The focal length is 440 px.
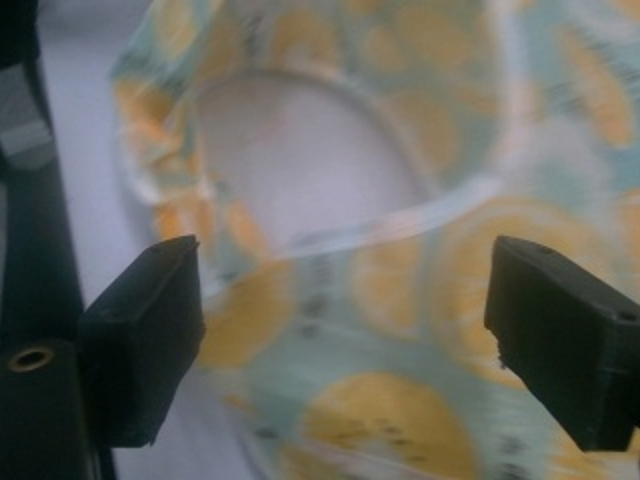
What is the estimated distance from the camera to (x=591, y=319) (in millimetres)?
71

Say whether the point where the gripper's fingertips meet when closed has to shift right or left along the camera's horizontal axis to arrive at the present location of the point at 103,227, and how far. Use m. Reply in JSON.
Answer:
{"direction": "left", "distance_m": 0.110}

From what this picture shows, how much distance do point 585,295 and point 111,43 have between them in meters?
0.304

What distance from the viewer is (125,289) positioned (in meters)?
0.075

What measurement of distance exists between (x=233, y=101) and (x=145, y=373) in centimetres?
18.0

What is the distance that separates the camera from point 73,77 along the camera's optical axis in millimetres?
260

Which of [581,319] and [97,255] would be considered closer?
[581,319]

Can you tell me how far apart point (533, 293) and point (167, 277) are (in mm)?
70

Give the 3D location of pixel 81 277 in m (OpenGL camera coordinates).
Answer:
(-0.109, -0.017, -0.194)

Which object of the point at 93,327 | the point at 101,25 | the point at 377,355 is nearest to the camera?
the point at 93,327

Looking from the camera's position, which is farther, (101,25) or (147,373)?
(101,25)

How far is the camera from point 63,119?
0.793 feet

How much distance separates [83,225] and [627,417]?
21.6 cm

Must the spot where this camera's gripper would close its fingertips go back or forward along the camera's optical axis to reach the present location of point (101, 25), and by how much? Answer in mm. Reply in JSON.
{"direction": "forward", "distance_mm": 174}

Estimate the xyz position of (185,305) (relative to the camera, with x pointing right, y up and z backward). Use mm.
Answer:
(-28, -13, -88)

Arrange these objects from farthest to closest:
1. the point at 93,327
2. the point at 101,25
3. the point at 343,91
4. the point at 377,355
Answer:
the point at 101,25
the point at 343,91
the point at 377,355
the point at 93,327

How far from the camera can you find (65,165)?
0.742 feet

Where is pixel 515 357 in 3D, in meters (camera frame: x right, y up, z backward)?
(0.040, -0.024, -0.091)

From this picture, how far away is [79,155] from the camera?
0.227 meters

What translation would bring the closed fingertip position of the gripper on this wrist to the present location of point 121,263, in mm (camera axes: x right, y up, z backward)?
(-97, -4, -84)

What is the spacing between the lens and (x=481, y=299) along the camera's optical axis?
0.574 feet

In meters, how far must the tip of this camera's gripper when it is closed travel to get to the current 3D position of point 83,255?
0.145

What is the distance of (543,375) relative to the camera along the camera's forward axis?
0.271ft

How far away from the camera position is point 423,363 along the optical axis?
16.6cm

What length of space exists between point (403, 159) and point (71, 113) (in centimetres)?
18.9

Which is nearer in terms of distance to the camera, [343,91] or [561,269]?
[561,269]

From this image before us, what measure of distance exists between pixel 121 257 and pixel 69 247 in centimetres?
3.0
